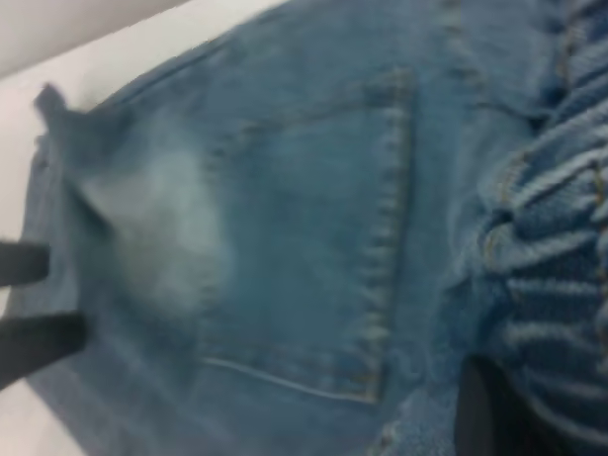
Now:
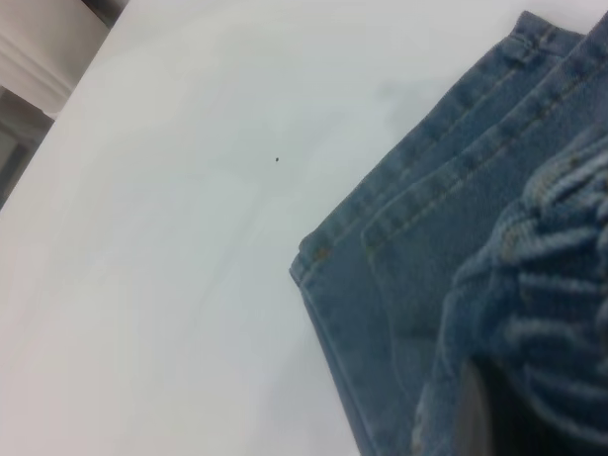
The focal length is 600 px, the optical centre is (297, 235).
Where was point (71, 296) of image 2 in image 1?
out of view
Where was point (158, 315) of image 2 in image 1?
out of view
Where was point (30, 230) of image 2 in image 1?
out of view
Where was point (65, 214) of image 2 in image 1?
out of view
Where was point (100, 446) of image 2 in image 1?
out of view
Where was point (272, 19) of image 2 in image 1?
[5, 136]
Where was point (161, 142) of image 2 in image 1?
out of view
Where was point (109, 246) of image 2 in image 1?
out of view
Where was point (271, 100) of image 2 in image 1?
[8, 200]
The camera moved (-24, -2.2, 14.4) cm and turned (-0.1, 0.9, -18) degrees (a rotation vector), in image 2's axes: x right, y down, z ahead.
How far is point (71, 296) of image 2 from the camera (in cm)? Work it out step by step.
In image 1: out of view, so can't triangulate
Depth ≈ 50.8 cm
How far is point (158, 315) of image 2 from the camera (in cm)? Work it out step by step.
In image 1: out of view, so can't triangulate
Depth ≈ 42.4 cm
